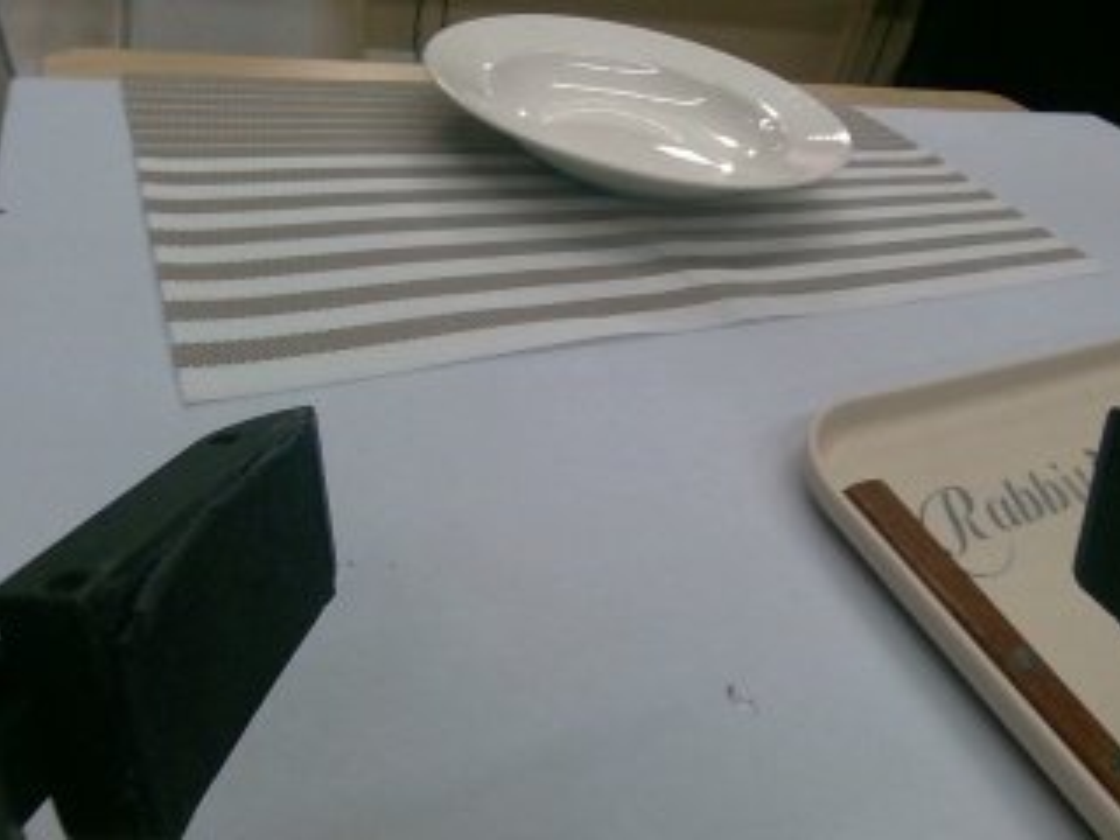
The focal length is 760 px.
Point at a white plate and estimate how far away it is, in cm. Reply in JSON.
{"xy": [652, 113], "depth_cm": 42.5}
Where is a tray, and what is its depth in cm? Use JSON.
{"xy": [974, 446], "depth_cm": 26.1}
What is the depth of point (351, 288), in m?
0.26
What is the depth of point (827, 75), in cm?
181.8
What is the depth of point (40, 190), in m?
0.27
